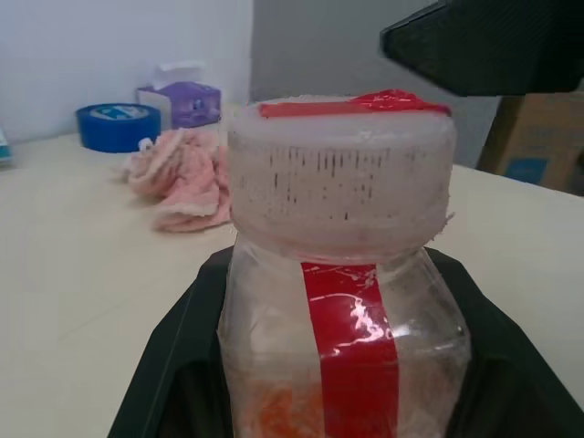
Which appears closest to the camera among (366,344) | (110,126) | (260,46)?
(366,344)

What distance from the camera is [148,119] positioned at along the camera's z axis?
0.546 m

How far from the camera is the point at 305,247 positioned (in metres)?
0.062

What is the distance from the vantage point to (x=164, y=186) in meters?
0.395

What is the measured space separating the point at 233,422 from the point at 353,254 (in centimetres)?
3.7

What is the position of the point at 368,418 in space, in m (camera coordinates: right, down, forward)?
(0.013, 0.033, 0.060)

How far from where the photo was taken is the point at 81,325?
0.246 m

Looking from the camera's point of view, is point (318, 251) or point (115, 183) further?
point (115, 183)

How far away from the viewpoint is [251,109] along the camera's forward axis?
0.067 meters

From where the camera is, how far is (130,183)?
381mm

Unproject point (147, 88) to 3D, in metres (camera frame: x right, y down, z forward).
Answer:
(-0.255, -0.234, 0.639)

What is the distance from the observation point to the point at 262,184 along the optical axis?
0.198 feet

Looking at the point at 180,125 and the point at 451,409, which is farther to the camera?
the point at 180,125

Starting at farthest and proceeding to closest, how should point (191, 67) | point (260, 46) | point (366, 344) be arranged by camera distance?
point (260, 46) > point (191, 67) > point (366, 344)

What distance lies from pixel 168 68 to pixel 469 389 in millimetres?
669

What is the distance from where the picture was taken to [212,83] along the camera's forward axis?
789 mm

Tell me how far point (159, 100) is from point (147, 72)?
8.2cm

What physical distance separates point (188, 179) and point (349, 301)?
0.356m

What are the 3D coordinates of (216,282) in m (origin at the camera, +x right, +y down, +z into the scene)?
(-0.015, 0.012, 0.072)

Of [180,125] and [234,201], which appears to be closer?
[234,201]

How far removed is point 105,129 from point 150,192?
0.652 ft

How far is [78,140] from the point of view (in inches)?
22.15

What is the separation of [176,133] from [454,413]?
0.401 m
